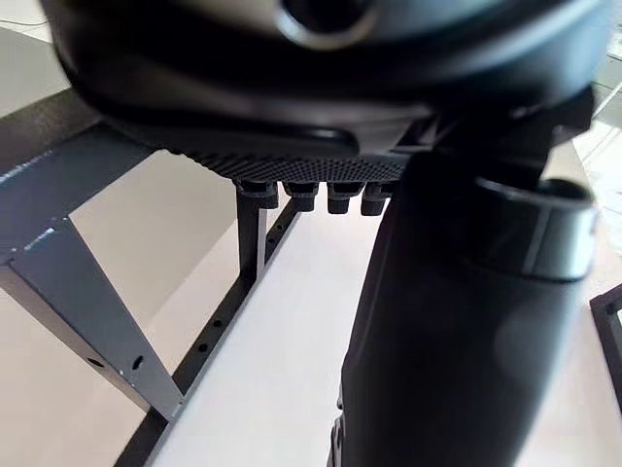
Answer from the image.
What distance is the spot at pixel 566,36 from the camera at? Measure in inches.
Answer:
1.6 in.
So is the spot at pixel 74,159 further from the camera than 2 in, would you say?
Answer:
Yep.
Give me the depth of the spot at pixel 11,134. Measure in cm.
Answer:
6.6 cm.
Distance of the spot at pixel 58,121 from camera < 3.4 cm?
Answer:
Nope.
